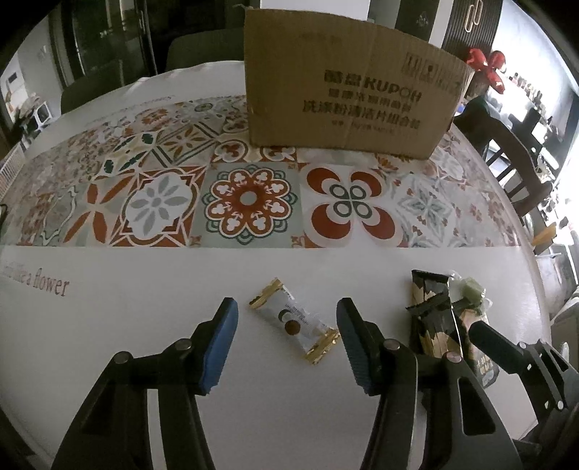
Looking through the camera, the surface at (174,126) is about 249 mm away.
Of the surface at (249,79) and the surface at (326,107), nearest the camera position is the surface at (249,79).
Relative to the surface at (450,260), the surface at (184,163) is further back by 41 mm.
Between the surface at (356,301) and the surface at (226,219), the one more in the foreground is the surface at (356,301).
